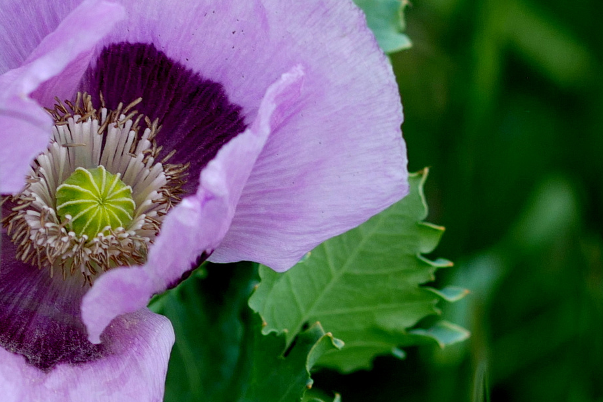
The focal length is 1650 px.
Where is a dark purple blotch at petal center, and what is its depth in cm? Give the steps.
Pixel: (167, 102)
Edges: (99, 55), (224, 142)
Size in the image = √((224 − 99)² + (142 − 55)²) = 152 px
True size ≈ 2.6 cm
Distance = focal length × true size / size in the image = 1650 × 2.6 / 152 = 28.2 cm
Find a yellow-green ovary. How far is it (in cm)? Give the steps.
Pixel: (94, 201)
Edges: (55, 201), (135, 202)
Size in the image = √((135 − 55)² + (202 − 201)²) = 80 px
True size ≈ 1.3 cm
Distance = focal length × true size / size in the image = 1650 × 1.3 / 80 = 26.8 cm
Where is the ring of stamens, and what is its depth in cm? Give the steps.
Pixel: (97, 164)
Edges: (45, 266), (142, 115)
Size in the image = √((142 − 45)² + (266 − 115)²) = 179 px
True size ≈ 3.0 cm
Distance = focal length × true size / size in the image = 1650 × 3.0 / 179 = 27.7 cm
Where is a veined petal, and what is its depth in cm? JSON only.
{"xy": [200, 22], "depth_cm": 26.5}
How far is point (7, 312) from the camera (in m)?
0.258
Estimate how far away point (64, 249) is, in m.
0.267
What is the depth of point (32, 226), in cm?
27.0
